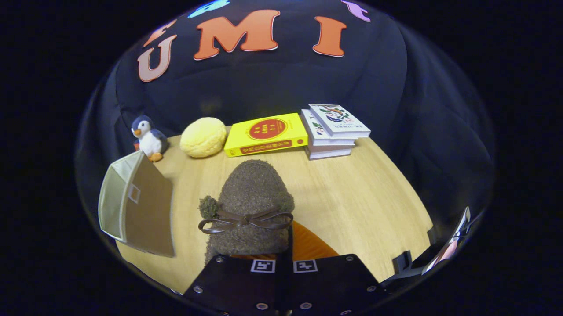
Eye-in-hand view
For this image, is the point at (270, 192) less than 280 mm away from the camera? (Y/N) Y.
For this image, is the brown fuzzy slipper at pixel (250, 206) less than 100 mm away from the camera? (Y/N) N.
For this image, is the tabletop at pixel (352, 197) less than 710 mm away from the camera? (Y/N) Y.
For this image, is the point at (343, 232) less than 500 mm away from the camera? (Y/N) Y.
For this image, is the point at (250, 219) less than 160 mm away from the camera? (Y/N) Y.
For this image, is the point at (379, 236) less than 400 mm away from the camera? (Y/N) Y.
